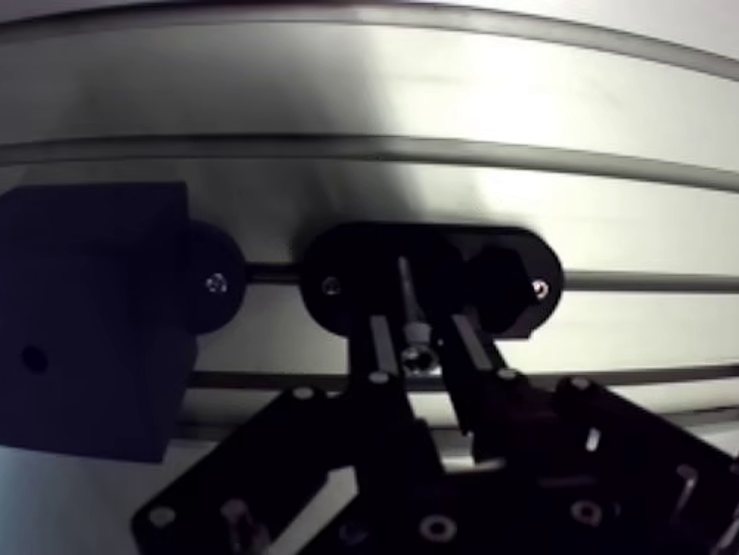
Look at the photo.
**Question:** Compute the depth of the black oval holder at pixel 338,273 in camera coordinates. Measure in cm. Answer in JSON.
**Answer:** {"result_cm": 20.9}

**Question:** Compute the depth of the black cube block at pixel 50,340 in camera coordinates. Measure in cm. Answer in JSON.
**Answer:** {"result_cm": 14.6}

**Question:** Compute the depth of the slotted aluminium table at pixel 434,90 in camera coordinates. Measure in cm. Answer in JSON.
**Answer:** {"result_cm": 19.5}

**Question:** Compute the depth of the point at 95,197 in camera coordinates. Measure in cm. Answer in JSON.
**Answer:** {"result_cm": 18.1}

